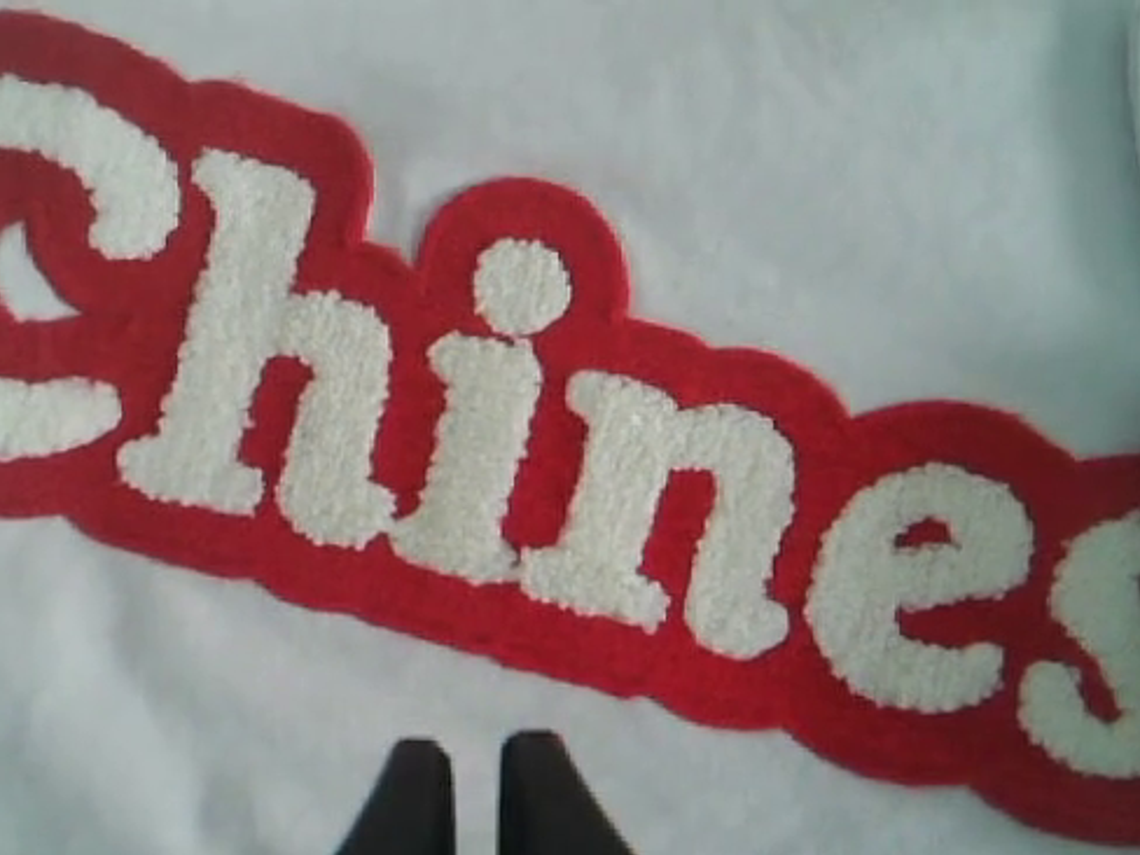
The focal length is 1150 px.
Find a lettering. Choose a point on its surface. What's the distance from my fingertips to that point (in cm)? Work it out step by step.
Where the fingertips would meet: at (488, 835), depth ~ 12.0 cm
Lettering: at (503, 447), depth ~ 21.1 cm
Ahead = object depth - fingertip depth = 21.1 - 12.0 = 9.1 cm
Right of the fingertips ~ 0.4 cm
Down from the fingertips ~ -4.6 cm
Distance = sqrt(ahead**2 + right**2 + down**2) = sqrt(9.1**2 + 0.4**2 + (-4.6)**2) = 10.2 cm
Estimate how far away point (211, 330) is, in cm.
21.1
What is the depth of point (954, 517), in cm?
20.8
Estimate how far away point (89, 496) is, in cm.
21.1
